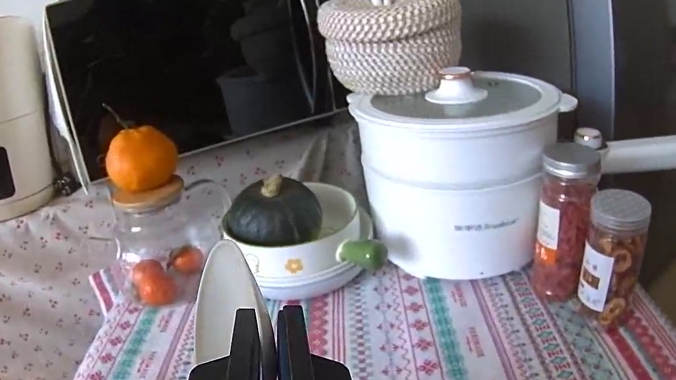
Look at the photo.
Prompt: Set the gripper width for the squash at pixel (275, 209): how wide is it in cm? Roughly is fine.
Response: ~10 cm

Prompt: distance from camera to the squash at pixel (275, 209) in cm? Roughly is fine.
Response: ~50 cm

